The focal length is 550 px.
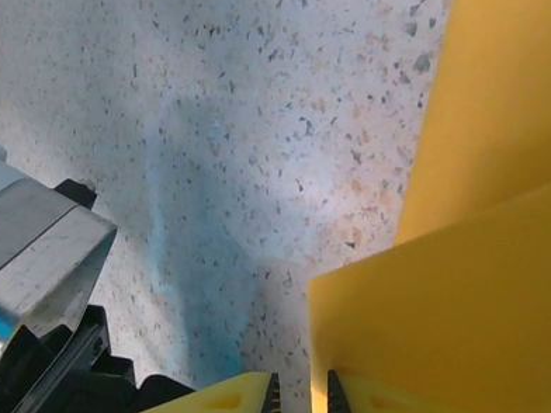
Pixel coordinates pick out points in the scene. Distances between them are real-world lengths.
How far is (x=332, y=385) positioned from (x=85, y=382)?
0.311ft

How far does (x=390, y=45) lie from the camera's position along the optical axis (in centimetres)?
10.7

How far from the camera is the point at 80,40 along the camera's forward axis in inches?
10.30

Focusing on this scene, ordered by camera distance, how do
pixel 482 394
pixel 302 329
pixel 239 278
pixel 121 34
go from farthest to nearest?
pixel 121 34 → pixel 239 278 → pixel 302 329 → pixel 482 394

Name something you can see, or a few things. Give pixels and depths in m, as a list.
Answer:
- paper [547, 276]: 0.073 m

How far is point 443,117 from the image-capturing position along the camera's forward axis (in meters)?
0.10

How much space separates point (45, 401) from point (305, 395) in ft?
0.23

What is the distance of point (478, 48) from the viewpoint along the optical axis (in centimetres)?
8.8

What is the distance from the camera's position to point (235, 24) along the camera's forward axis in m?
0.15

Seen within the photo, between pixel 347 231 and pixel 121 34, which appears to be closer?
pixel 347 231

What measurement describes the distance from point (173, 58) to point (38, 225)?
9.3 centimetres

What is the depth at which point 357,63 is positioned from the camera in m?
0.12

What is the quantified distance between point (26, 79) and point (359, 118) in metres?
0.32

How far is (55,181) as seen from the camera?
0.34 meters

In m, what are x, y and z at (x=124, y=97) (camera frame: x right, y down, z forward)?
(-0.062, -0.045, 0.227)

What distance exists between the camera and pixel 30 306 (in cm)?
9.6

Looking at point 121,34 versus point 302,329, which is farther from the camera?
point 121,34

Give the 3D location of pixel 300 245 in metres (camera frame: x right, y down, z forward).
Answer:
(0.006, 0.010, 0.143)
